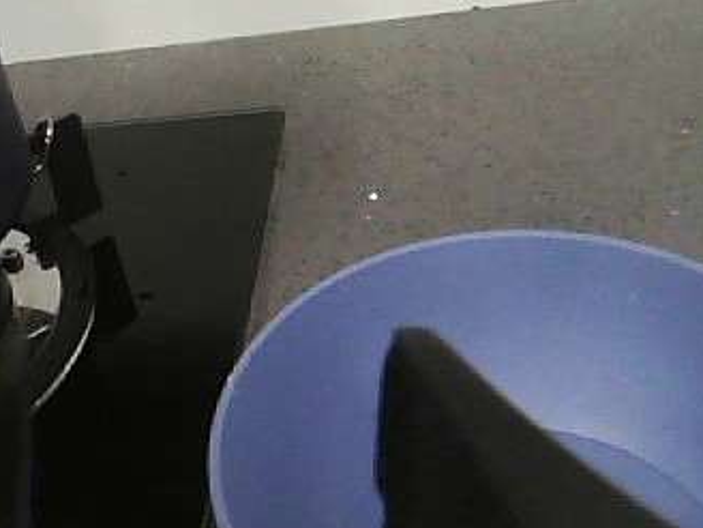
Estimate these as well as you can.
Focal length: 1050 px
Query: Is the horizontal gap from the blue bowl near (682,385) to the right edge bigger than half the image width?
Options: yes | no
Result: no
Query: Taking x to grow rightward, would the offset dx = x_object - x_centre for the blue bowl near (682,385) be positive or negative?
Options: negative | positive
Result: positive
